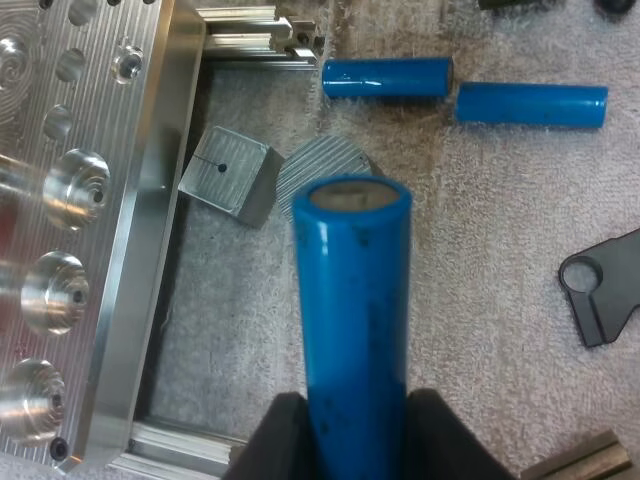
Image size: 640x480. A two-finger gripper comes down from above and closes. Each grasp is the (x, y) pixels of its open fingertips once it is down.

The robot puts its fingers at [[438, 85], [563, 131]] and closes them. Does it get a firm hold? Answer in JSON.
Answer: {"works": false, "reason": "finger_hits_object"}

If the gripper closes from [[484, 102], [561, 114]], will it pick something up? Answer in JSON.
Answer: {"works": false, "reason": "too_narrow"}

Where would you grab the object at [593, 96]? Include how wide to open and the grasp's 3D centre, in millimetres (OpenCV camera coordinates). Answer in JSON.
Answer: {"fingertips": [[522, 150], [536, 67]], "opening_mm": 41, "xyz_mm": [92, -66, 286]}

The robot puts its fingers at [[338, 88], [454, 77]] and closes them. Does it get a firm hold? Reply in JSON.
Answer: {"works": false, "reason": "finger_hits_object"}

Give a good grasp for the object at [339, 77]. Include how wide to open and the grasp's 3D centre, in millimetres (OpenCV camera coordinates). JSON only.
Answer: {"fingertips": [[382, 121], [393, 45]], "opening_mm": 40, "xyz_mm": [28, -86, 312]}

